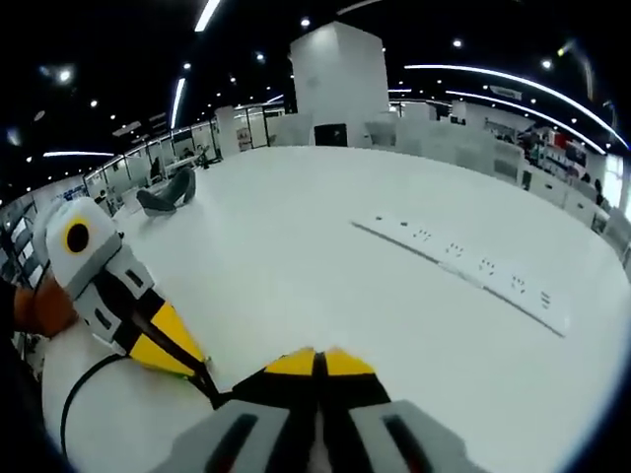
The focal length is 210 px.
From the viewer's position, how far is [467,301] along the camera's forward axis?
14.2 centimetres

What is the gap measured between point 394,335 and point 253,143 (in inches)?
264.83

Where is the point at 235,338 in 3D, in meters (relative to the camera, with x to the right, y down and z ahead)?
(-0.063, 0.067, 0.139)

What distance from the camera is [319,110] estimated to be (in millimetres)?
2422

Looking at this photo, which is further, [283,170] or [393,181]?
[283,170]

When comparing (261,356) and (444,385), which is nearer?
(444,385)

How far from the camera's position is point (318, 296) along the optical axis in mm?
170

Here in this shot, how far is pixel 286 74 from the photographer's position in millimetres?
3518

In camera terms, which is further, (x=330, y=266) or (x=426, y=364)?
(x=330, y=266)

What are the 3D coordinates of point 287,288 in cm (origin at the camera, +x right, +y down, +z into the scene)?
(-2.7, 3.3, 18.1)

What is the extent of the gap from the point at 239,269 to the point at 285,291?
65 mm

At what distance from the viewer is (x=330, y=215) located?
0.297 meters

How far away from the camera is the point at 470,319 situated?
12.6cm

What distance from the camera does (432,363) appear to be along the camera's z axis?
4.20 inches

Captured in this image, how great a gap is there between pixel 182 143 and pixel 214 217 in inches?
256.15

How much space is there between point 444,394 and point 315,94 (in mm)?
3174

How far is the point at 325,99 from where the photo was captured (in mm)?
2247
